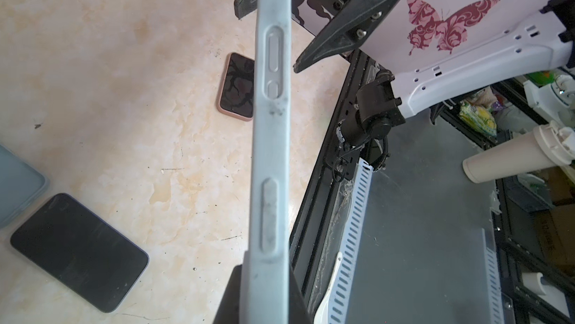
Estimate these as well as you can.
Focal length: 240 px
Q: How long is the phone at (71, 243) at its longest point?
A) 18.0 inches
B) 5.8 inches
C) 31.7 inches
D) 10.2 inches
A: B
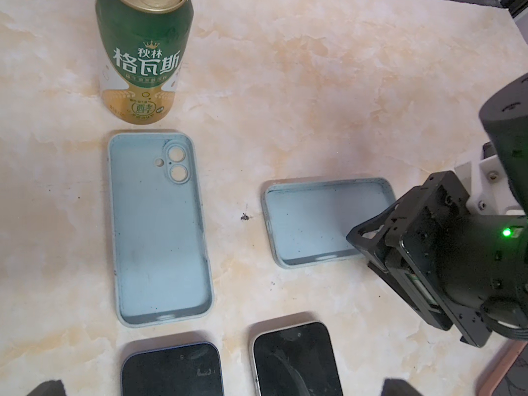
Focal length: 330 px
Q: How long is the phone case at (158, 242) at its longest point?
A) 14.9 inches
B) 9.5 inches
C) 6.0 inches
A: C
